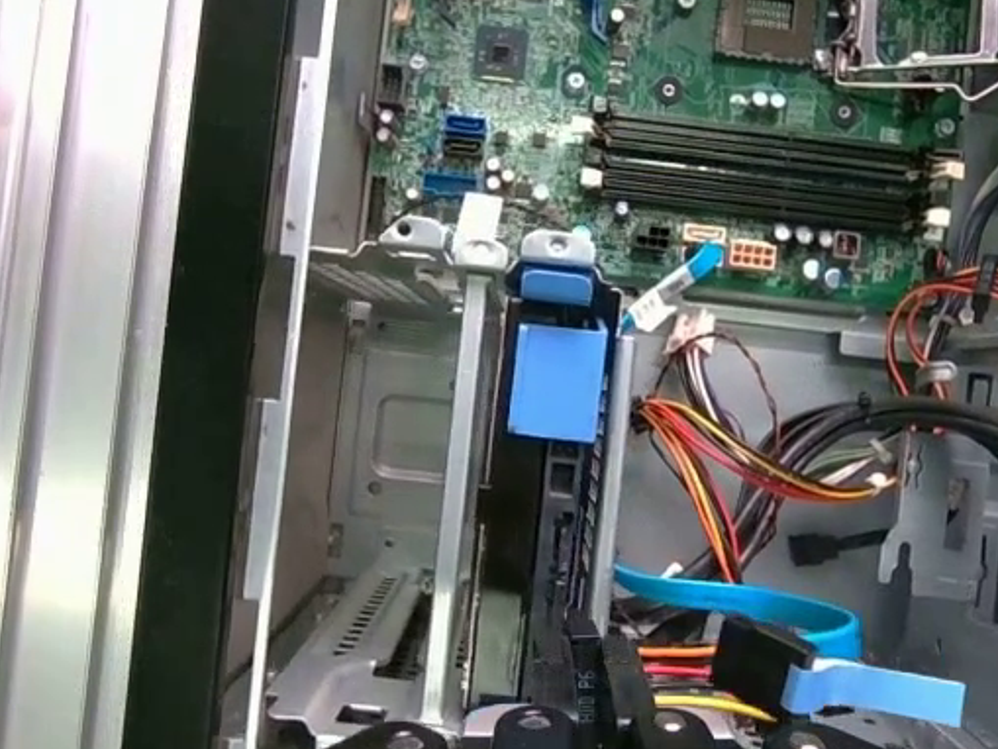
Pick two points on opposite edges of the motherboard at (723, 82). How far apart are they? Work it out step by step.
Physical size ~ 24.0 cm
Edge pixels: (384, 54), (959, 102)
Size in pixels = sqrt((959 - 384)**2 + (102 - 54)**2) = 577 px
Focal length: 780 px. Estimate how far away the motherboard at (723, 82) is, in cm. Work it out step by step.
Distance from the camera = focal length * physical size / size in pixels = 780 * 24.0 / 577 = 32.4 cm
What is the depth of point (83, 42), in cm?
33.4
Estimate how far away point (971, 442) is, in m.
0.281
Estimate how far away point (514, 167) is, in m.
0.319
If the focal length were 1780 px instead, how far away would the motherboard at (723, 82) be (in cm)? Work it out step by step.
Distance from the camera = focal length * physical size / size in pixels = 1780 * 24.0 / 577 = 74.0 cm
